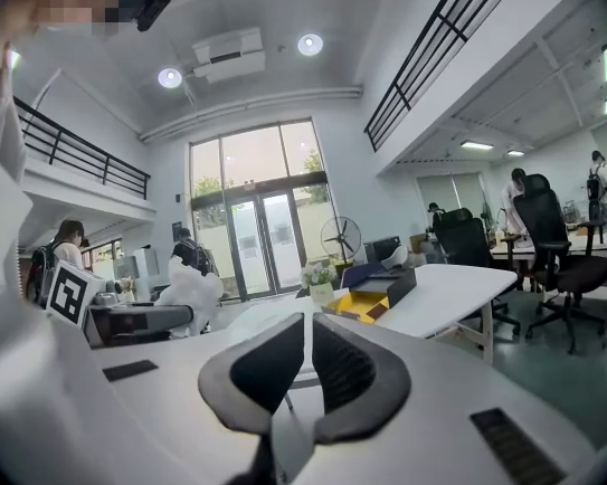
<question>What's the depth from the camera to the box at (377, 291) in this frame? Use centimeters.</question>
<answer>59.6 centimeters</answer>
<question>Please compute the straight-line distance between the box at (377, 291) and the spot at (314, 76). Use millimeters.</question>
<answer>5426 millimeters</answer>
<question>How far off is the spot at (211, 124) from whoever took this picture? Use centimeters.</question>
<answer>365.7 centimeters</answer>
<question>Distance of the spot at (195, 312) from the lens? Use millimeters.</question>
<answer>197 millimeters</answer>
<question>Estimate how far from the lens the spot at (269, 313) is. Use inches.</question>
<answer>32.6 inches</answer>
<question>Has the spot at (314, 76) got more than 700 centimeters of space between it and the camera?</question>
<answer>nope</answer>
